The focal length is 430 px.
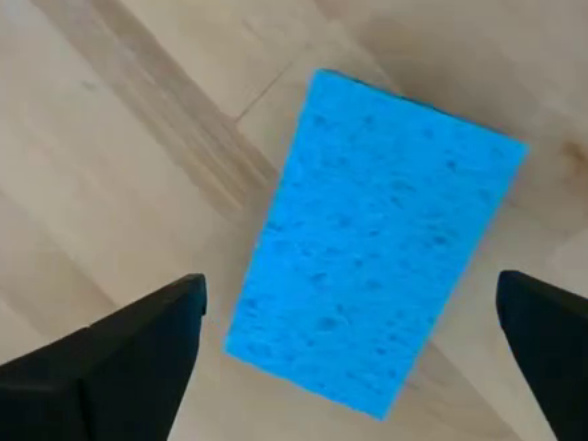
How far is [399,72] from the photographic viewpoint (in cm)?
12.8

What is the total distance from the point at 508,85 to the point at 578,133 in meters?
0.025

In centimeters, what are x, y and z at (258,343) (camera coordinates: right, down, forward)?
(-1.2, 4.2, 14.7)

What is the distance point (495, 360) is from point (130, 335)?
5.24 inches

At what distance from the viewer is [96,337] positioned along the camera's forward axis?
71 mm

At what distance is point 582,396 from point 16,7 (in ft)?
0.652

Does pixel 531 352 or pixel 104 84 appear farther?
pixel 104 84

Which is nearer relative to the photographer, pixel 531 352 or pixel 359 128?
pixel 531 352

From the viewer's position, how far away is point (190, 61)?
5.64 inches

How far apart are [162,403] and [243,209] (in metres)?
0.084

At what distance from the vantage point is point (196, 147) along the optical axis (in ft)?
0.504

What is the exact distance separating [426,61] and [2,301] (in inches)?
8.39

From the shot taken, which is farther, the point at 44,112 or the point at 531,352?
the point at 44,112

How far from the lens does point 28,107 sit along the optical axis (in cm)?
16.5

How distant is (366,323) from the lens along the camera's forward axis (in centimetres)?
13.5

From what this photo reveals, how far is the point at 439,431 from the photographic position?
17.1cm

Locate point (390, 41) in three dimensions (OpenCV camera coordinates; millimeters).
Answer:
(29, -53, 126)

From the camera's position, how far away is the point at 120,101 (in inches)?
6.09

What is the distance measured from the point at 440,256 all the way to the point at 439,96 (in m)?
0.048

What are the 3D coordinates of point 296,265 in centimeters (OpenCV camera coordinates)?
(0.1, 1.4, 13.4)

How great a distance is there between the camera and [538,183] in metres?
0.129

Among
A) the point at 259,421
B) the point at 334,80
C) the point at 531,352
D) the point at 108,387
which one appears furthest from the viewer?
the point at 259,421

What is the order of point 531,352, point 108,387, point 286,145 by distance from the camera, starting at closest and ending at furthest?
point 108,387, point 531,352, point 286,145
